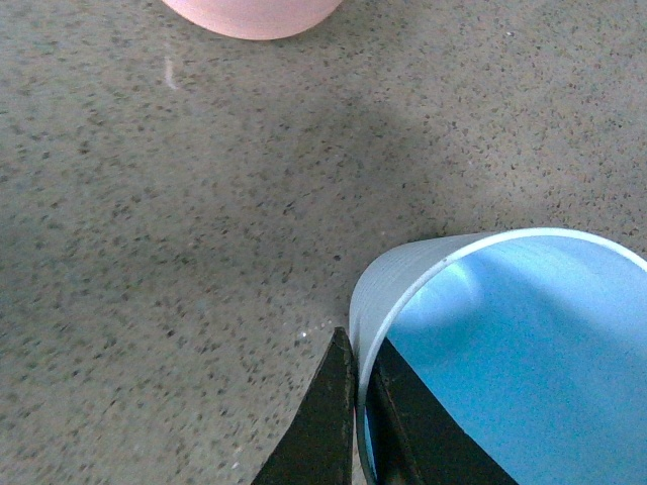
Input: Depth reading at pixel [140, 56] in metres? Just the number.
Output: 0.161
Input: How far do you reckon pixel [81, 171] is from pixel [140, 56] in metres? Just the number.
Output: 0.053
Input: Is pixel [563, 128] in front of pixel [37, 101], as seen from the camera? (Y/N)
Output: N.
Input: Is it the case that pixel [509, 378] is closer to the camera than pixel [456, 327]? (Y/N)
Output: Y.
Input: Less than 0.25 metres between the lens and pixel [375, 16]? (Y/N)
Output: Y.
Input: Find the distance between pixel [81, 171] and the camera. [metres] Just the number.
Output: 0.150
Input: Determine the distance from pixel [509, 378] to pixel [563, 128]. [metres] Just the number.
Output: 0.145
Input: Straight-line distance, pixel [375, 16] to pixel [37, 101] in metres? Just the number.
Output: 0.149
